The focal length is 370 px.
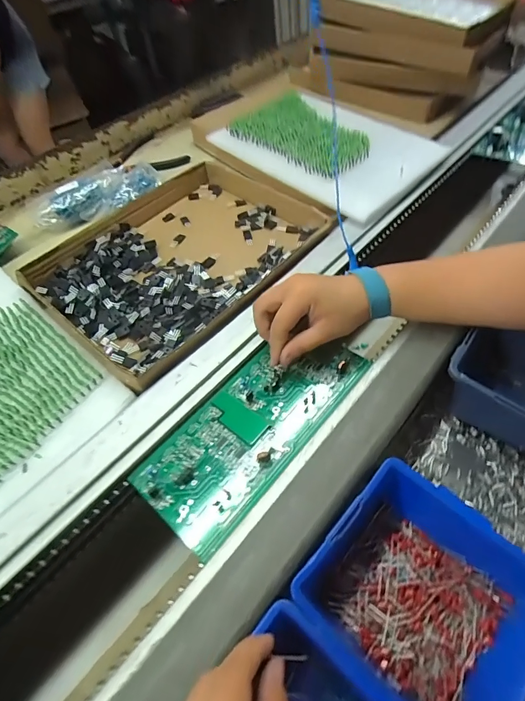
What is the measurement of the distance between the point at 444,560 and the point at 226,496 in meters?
0.170

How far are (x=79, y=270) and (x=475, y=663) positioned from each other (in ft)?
1.652

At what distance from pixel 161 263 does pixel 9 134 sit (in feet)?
6.341

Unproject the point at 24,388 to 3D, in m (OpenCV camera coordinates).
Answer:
(-0.230, 0.037, 0.357)

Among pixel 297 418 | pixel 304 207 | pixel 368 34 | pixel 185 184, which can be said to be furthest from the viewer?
pixel 368 34

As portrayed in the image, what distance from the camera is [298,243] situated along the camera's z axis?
48.1 centimetres

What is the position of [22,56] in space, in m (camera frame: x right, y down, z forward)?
(-1.018, -1.247, 1.572)

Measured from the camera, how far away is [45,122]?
1.842 m

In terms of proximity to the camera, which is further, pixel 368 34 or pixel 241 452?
pixel 368 34

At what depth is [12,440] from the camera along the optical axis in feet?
1.079

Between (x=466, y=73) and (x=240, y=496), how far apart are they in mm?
747

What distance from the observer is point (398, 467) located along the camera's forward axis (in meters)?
0.270

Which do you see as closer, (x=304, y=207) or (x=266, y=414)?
(x=266, y=414)

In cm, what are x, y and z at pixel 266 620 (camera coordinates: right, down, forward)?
(0.2, 16.0, 21.9)

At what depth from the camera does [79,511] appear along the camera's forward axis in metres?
0.287

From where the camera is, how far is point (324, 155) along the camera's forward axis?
1.738 feet

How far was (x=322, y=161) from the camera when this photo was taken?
52.3 cm

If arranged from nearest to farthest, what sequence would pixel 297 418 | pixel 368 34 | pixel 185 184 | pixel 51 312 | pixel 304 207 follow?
pixel 297 418 → pixel 51 312 → pixel 304 207 → pixel 185 184 → pixel 368 34

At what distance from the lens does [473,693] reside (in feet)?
0.738

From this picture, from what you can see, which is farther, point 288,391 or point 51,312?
point 51,312

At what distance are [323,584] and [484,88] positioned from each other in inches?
40.67

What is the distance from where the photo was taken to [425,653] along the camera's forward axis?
0.242 meters

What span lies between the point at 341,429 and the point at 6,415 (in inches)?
11.99
